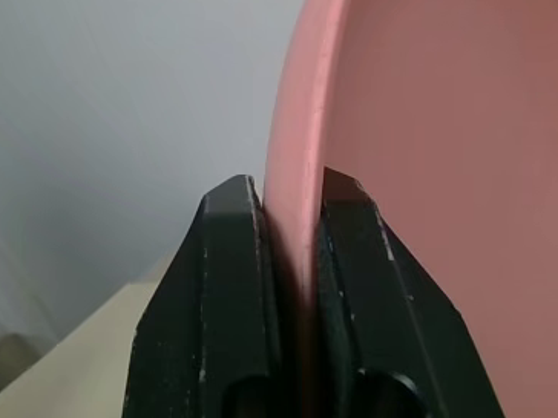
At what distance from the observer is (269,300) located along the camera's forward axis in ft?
0.219

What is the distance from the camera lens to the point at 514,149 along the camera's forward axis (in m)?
0.183

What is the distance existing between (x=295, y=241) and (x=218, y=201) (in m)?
0.012

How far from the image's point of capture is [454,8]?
0.513 ft

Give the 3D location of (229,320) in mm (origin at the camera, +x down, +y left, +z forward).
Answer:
(11, 5, 64)

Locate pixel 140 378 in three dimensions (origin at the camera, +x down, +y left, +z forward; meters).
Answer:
(0.017, 0.014, 0.062)

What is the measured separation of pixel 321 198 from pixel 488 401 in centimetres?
2.9

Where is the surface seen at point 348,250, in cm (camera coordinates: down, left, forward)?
(0.5, -0.8, 7.0)

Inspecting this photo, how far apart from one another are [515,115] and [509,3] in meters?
0.033

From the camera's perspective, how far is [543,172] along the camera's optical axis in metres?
0.192

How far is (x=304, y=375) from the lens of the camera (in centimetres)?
7.1

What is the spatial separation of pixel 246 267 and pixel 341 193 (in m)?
0.017

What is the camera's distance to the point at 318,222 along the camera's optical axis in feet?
0.245

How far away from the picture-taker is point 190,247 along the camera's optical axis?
73mm

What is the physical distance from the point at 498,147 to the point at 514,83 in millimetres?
22

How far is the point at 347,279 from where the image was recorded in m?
0.068

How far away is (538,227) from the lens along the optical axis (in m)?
0.189
